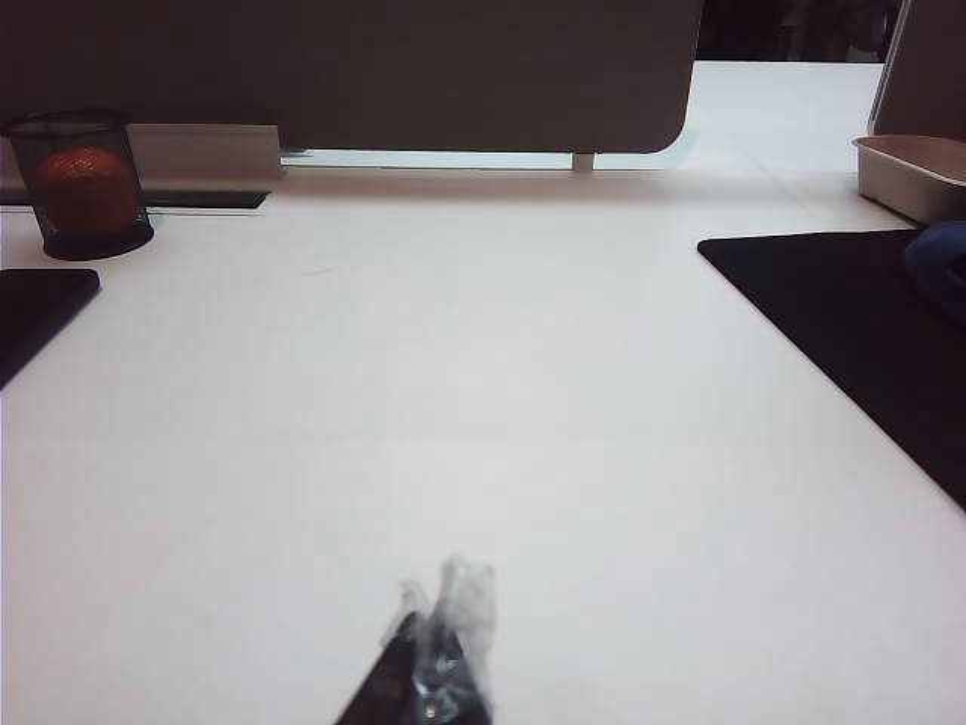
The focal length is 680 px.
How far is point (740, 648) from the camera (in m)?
0.254
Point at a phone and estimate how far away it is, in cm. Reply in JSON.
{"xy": [33, 310], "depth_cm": 45.1}
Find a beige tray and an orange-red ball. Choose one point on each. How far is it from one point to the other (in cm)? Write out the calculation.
Beige tray: at (913, 172), depth ≈ 60.7 cm
Orange-red ball: at (83, 182), depth ≈ 52.4 cm
Difference in the image plane ≈ 68.2 cm
Depth difference = 60.7 − 52.4 = 8.3 cm
Total distance = √(difference in the image plane² + depth difference²) = √(68.2² + 8.3²) = 68.7 cm
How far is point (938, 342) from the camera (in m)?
0.440
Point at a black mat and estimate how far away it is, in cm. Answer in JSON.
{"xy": [861, 334], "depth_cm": 44.8}
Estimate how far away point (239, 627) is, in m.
0.260
